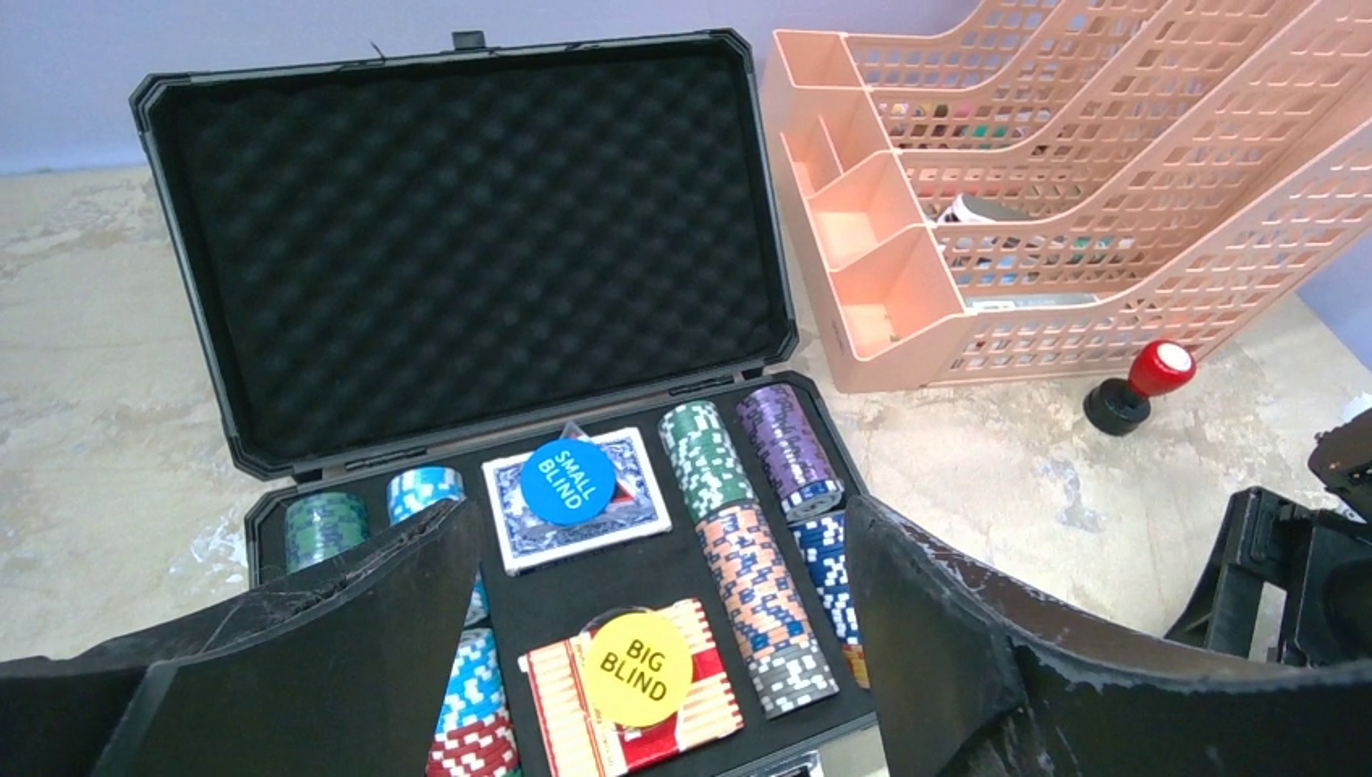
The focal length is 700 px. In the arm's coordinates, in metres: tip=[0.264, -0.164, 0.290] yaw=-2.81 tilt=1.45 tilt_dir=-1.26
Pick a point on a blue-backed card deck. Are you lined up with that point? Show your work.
Blue-backed card deck: pixel (541, 543)
Going straight down, the gripper lands at: (620, 707)
Error right in the picture ≈ -0.045 m
Error up in the picture ≈ 0.081 m
Picture right, in the arm's axes = (cos(yaw), sin(yaw)) = (cos(-2.81), sin(-2.81)) = (-0.946, -0.326)
Picture up, in the arm's axes = (-sin(yaw), cos(yaw)) = (0.326, -0.946)
Move = error right × picture right + error up × picture up = -0.045 × (-0.946, -0.326) + 0.081 × (0.326, -0.946) = (0.069, -0.062) m
New position = tip + move = (0.264, -0.164) + (0.069, -0.062) = (0.333, -0.226) m
Distance to move = √(0.069² + (-0.062)²) = 0.093 m
Lined up (within 0.02 m)? 0.093 ≥ 0.02, so no
